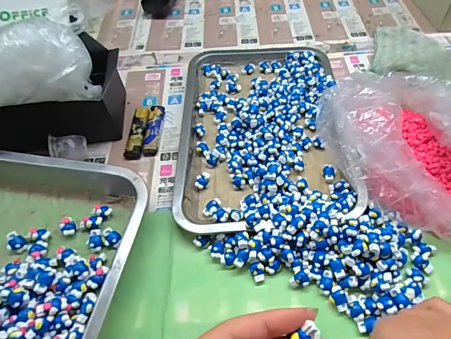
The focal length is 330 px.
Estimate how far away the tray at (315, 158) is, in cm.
43.4
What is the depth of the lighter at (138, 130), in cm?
43.6
